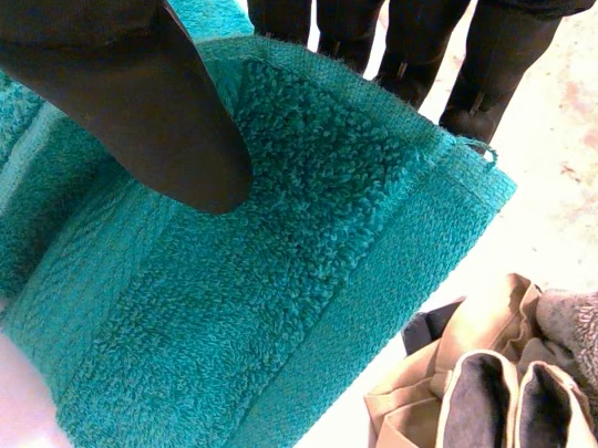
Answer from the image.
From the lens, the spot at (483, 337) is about 30.8 cm away.
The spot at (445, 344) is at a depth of 30.1 cm.
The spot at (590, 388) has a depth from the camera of 23.2 cm.
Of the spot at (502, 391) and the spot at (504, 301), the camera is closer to the spot at (502, 391).
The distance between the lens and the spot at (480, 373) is 24.7 cm.
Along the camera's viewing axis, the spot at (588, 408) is 23.4 cm out.
